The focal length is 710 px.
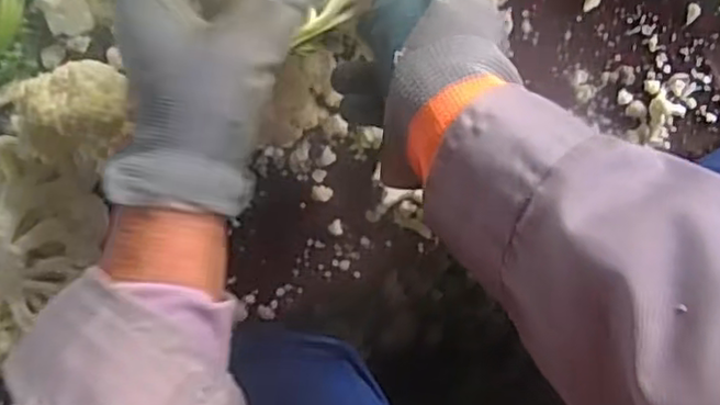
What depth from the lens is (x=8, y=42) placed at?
54.9 centimetres

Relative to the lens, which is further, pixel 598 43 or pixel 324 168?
pixel 324 168

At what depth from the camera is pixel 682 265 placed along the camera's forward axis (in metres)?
0.242

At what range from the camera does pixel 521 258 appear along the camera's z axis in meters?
0.281

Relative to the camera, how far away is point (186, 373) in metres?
0.347

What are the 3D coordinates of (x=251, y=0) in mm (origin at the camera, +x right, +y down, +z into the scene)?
(-48, -95, 346)

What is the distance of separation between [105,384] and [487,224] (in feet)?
0.567

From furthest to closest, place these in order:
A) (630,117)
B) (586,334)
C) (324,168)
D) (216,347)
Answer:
(324,168)
(630,117)
(216,347)
(586,334)

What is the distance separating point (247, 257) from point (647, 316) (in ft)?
1.029

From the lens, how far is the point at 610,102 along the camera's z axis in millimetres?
408

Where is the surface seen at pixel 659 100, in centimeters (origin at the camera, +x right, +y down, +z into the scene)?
(17.7, -6.0, 39.0)

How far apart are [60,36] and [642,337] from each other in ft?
1.471

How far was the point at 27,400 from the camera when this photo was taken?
339 millimetres

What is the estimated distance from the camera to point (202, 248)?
0.362m

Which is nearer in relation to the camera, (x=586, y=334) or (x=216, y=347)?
(x=586, y=334)

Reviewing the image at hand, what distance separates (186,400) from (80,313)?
58 millimetres

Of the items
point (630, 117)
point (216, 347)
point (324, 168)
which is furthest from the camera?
point (324, 168)

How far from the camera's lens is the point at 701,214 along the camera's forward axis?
250mm

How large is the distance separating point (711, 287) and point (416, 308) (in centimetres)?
53.6

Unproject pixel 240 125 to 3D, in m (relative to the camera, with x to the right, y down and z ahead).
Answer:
(-0.052, -0.037, 0.350)

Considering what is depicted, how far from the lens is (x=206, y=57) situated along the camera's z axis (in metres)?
0.339

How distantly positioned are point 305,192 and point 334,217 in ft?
0.087

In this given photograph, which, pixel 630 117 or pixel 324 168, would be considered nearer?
pixel 630 117
